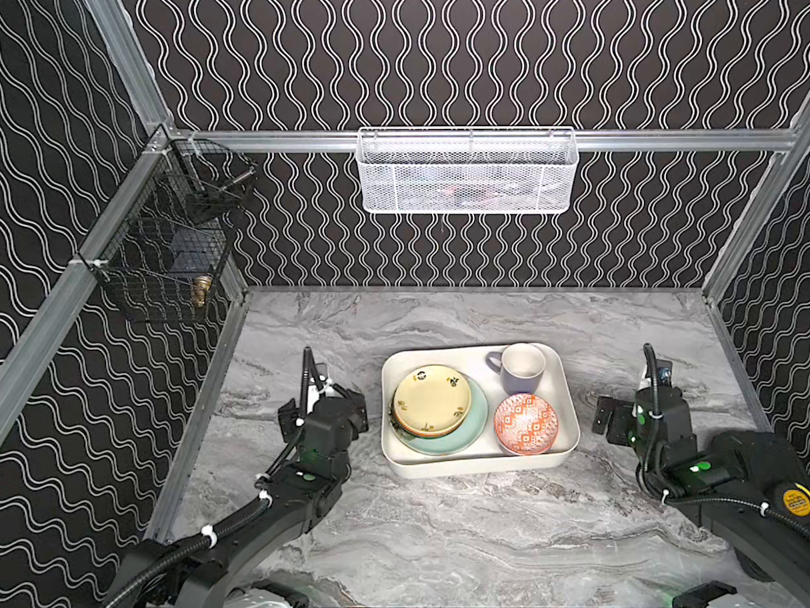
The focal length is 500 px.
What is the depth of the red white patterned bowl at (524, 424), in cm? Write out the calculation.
Edges: (502, 401), (547, 446)
Physical size ≈ 11.7 cm
Size in the image = √((547 - 502)² + (446 - 401)²) = 64 px
Distance from the camera = focal length · physical size / size in the image = 500 · 11.7 / 64 = 91.4 cm
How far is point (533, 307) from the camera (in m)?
1.20
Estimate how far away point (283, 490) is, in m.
0.62
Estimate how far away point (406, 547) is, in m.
0.85
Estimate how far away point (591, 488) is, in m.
0.92
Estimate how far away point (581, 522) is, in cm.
87.6
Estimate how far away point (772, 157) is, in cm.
99.0
